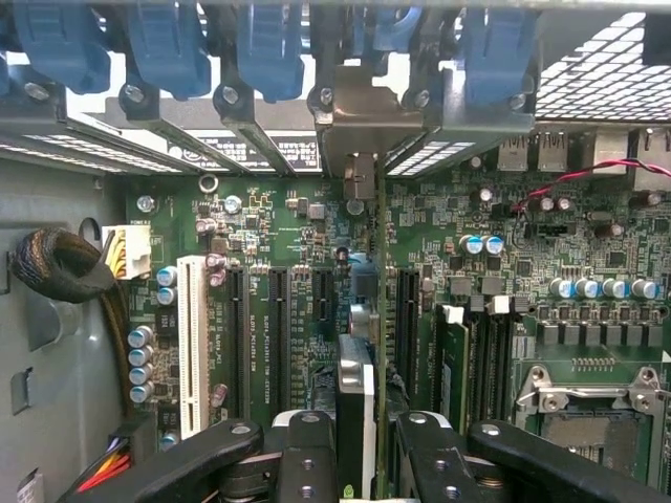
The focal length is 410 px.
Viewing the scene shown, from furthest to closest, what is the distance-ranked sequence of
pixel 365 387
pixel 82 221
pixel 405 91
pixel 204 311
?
pixel 204 311
pixel 82 221
pixel 365 387
pixel 405 91

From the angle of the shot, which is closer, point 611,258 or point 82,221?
point 82,221

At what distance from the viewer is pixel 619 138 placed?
6.62 inches

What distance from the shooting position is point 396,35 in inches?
3.09

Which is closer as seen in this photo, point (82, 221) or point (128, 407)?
point (82, 221)

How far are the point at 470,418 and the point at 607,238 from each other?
4.40 inches

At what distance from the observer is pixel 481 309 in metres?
0.19

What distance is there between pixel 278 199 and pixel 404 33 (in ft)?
0.42

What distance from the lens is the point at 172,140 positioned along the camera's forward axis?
0.370ft

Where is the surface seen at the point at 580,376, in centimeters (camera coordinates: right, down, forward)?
(12.4, 6.1, 20.6)

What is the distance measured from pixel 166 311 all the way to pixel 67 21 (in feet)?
0.48

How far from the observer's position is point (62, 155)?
135 mm

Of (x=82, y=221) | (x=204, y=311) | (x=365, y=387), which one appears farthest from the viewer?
(x=204, y=311)

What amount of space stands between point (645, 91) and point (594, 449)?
174mm

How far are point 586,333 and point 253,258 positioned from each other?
0.17 m

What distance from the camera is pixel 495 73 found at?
78mm

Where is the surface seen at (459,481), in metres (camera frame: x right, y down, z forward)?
(0.024, 0.043, 0.078)

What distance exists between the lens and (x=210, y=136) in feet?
0.64

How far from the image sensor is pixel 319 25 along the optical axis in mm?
80

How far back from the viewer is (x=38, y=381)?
15.1 centimetres

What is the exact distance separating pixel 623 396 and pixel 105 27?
0.26 meters

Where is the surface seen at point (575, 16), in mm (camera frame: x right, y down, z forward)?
(46, -46, 79)
